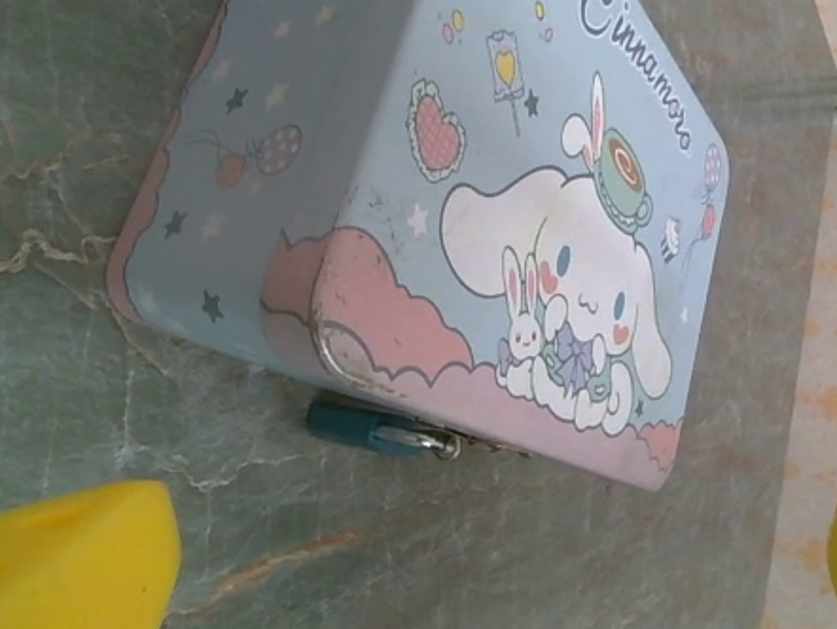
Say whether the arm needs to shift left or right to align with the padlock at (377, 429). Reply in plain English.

The padlock at (377, 429) lies to the gripper's left.

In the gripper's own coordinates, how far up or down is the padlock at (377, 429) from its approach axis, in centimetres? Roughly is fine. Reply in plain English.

The gripper's vertical error to the padlock at (377, 429), expressed in its own frame, is 6cm down.

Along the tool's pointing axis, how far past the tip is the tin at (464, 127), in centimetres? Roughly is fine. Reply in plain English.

In the gripper's forward direction, the gap from the tips to the tin at (464, 127) measures 8cm.

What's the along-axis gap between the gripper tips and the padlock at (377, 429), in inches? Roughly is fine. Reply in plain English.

The remaining forward travel before the fingers are even with the padlock at (377, 429) is 4in.

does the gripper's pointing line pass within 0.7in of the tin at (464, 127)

No.

